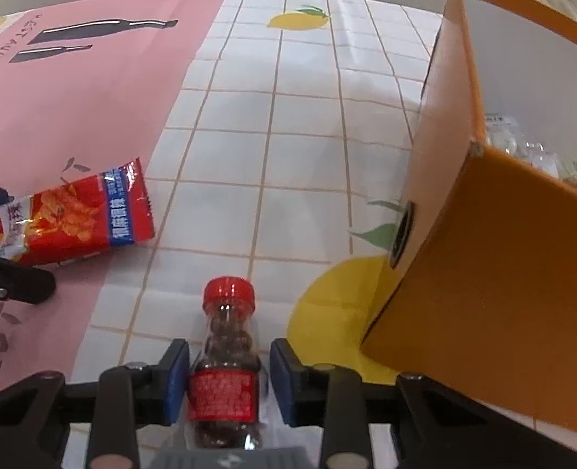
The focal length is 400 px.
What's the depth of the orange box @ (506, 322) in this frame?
113 millimeters
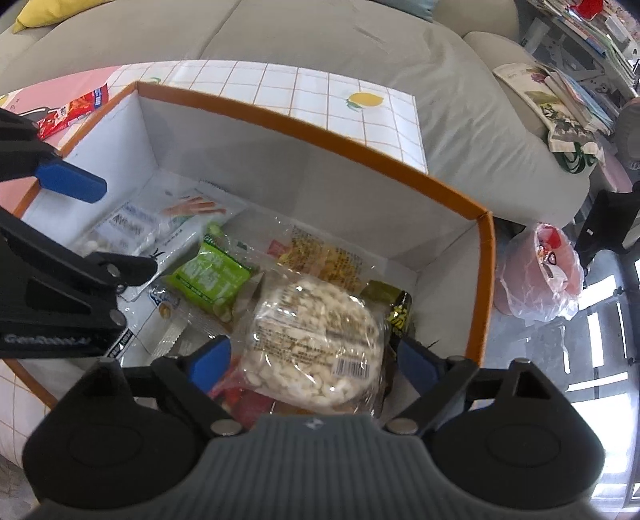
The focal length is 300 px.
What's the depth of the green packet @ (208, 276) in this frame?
195 millimeters
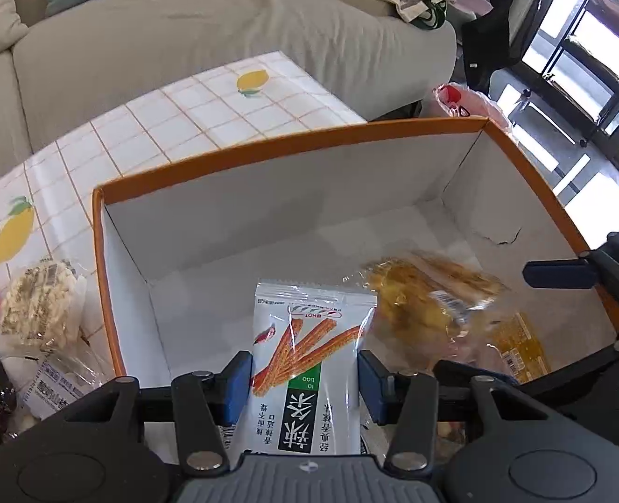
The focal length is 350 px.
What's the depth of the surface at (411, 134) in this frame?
229 millimeters
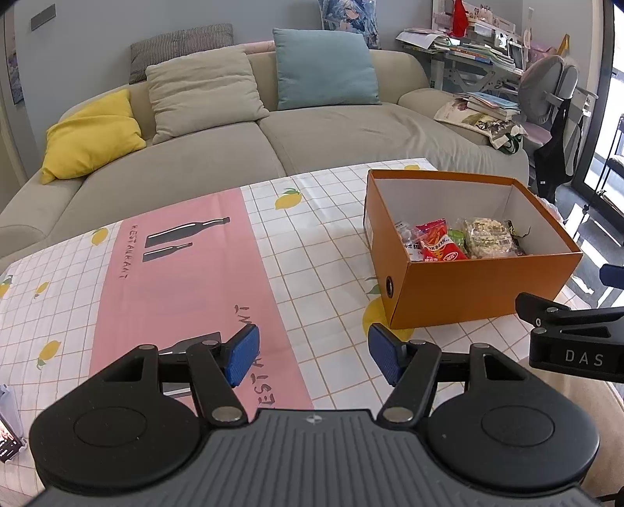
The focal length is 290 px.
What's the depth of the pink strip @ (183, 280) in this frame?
422 millimeters
